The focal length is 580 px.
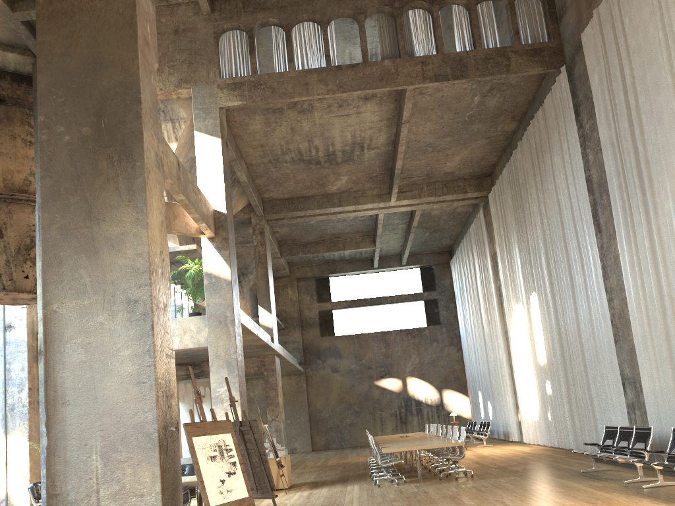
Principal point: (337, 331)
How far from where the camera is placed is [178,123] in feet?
46.3

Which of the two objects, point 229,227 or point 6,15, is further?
point 229,227

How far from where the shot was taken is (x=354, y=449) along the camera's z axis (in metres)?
27.1

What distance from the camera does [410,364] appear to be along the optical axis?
2906 cm

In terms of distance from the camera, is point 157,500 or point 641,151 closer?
point 157,500

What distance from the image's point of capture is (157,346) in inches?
224

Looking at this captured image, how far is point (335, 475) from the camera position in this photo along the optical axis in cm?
1512

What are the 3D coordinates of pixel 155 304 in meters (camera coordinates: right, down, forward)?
(-1.81, -0.26, 5.74)

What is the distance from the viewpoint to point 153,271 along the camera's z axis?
228 inches

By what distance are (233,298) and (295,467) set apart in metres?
8.44

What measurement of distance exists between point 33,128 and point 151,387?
4190mm

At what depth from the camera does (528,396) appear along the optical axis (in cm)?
1792

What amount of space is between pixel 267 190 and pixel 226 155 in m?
6.19

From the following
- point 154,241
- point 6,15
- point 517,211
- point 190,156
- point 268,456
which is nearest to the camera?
point 154,241

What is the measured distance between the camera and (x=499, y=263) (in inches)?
782

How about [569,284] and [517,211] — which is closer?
[569,284]

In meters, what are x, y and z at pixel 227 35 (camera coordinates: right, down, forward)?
(-2.64, -7.13, 13.95)

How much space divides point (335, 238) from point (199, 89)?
502 inches

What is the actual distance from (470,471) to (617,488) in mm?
3473

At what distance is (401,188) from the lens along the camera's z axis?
20.5 m

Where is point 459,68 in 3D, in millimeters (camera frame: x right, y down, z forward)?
(2800, -6027, 13264)

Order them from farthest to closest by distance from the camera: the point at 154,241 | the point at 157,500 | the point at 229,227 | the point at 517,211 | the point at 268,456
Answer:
the point at 268,456 → the point at 517,211 → the point at 229,227 → the point at 154,241 → the point at 157,500

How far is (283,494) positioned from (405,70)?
32.3 feet
